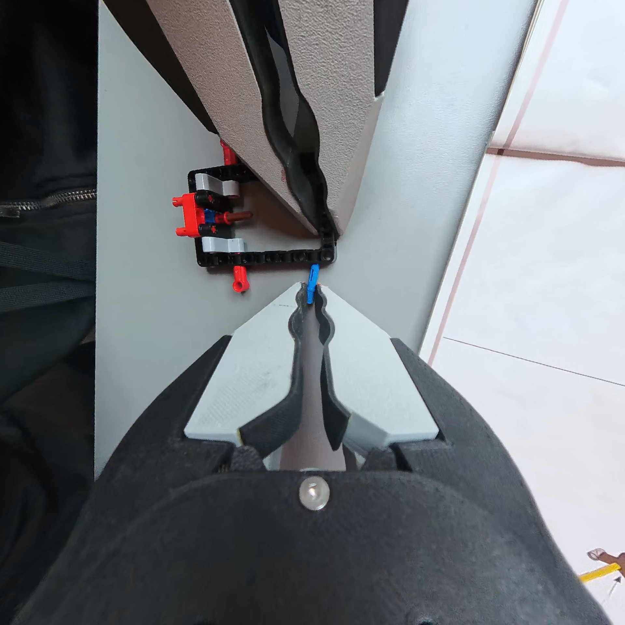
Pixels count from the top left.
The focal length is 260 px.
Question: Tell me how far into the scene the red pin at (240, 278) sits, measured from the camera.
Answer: 15.8 centimetres.

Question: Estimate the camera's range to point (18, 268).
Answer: 20.6 centimetres.

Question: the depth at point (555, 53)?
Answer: 9.6 centimetres.

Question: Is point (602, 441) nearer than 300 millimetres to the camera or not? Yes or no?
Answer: Yes.

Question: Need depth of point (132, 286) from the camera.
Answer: 20.2 centimetres.

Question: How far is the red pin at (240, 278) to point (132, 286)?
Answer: 10.5 centimetres.

